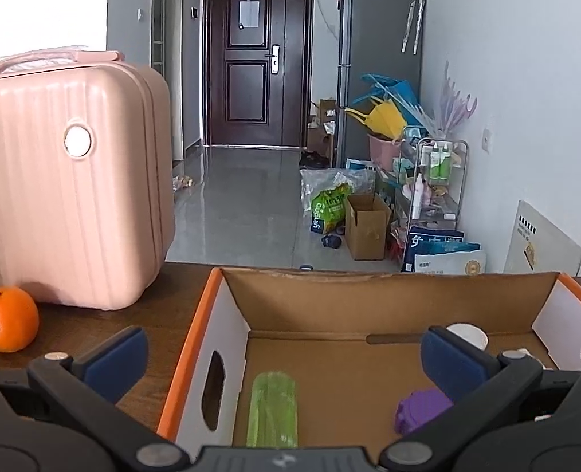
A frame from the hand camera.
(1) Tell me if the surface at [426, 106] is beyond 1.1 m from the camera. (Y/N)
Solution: Y.
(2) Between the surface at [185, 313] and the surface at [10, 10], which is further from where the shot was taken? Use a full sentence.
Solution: Out of the surface at [10, 10] and the surface at [185, 313], the one further from the camera is the surface at [10, 10].
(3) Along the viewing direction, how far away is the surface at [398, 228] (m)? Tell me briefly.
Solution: The depth of the surface at [398, 228] is 2.08 m.
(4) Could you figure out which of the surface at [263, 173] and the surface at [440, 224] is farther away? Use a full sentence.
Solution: Checking the surface at [263, 173] against the surface at [440, 224], the farther from the camera turns out to be the surface at [263, 173].
